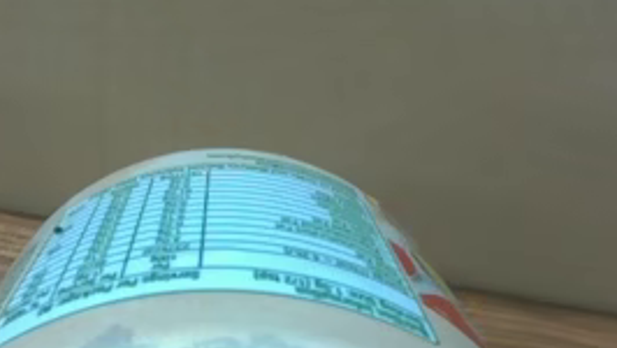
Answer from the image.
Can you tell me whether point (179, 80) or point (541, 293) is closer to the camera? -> point (179, 80)
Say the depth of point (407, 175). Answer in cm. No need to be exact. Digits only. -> 25
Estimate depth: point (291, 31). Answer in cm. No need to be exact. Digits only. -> 21
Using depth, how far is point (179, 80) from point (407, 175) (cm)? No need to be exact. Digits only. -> 8
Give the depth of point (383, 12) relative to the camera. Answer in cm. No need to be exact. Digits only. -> 20
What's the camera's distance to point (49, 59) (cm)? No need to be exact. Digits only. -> 22
